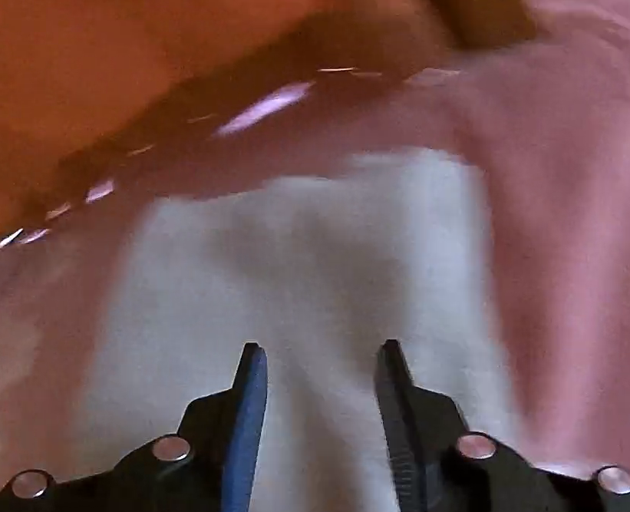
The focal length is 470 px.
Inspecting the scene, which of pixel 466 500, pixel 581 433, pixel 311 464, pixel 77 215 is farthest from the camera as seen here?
pixel 77 215

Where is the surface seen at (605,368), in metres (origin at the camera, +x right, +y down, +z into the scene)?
(0.140, 0.054, 0.195)

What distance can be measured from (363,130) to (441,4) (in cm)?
13.2

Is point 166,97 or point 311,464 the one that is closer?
point 311,464

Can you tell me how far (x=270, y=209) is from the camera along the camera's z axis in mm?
351

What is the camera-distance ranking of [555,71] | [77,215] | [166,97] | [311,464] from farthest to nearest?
[77,215]
[166,97]
[555,71]
[311,464]

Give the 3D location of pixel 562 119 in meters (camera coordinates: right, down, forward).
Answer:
(0.170, -0.093, 0.287)

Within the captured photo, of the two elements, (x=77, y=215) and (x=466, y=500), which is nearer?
(x=466, y=500)

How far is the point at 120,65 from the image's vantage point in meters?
0.458

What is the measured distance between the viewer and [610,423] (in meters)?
0.180

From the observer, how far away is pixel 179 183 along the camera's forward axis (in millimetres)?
513

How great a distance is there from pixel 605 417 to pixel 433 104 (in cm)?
27.7

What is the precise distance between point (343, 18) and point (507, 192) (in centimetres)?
20.8

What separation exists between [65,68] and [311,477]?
47.0 centimetres

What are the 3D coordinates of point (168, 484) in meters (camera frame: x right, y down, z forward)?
(-0.026, 0.040, 0.074)

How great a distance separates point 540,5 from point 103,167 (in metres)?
0.553

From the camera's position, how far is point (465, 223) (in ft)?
0.920

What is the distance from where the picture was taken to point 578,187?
0.253 metres

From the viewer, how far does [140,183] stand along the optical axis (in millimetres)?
572

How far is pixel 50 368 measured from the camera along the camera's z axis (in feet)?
1.410

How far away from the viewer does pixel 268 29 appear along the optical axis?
42.8cm

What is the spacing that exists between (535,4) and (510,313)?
1.028 feet
